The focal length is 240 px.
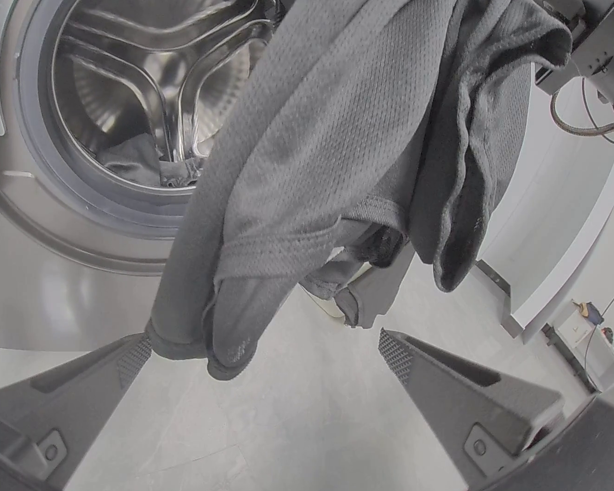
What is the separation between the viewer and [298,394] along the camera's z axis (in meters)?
0.48

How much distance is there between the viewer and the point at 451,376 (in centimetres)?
6.5

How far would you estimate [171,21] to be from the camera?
0.27 m

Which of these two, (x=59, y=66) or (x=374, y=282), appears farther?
(x=374, y=282)

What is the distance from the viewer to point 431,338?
2.985ft

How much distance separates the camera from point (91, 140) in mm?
334

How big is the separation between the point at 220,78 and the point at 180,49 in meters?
0.11

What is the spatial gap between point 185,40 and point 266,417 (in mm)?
729

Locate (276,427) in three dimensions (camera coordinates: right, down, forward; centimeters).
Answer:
(-4.2, 35.1, 40.7)

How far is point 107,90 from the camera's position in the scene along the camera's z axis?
289mm

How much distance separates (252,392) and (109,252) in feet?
1.23

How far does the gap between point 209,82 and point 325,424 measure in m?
0.76

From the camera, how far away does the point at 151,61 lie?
29.3 centimetres

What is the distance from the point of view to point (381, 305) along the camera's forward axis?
674 millimetres

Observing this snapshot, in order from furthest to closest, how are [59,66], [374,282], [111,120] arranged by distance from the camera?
[374,282] → [111,120] → [59,66]

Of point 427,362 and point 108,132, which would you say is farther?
point 108,132

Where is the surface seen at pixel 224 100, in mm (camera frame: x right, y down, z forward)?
(-173, -317, 445)

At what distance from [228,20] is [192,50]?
0.10 m

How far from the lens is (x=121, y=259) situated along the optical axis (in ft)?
0.82

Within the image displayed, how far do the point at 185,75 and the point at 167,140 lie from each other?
14.5 cm

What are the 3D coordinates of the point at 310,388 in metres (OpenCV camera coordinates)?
(0.017, 0.321, 0.510)

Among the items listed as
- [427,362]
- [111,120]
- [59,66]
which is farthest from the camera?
[111,120]

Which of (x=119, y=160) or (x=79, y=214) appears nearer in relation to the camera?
(x=79, y=214)
